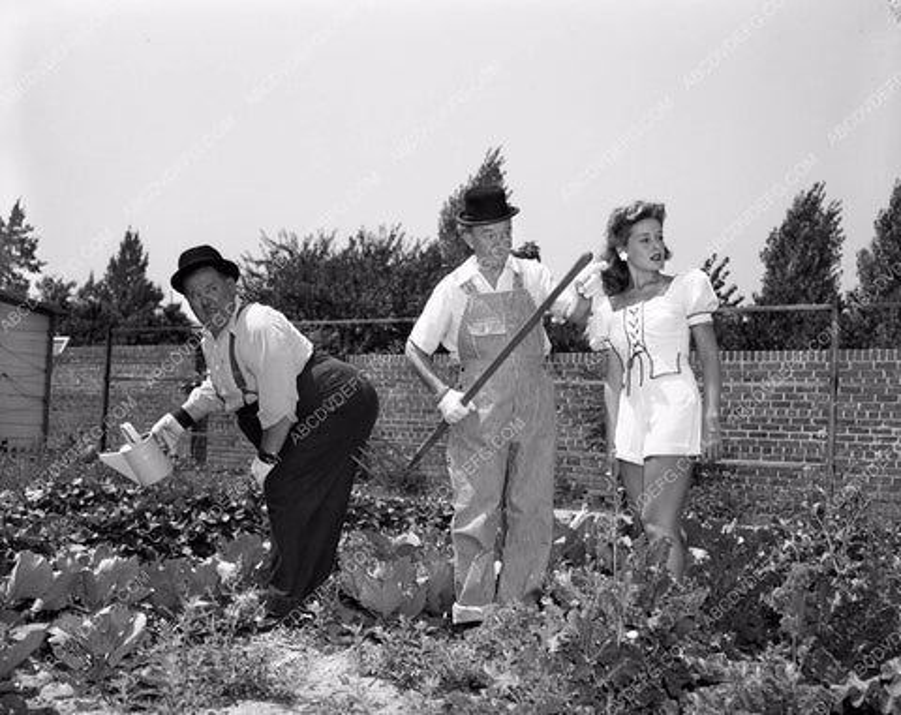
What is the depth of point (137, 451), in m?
4.84
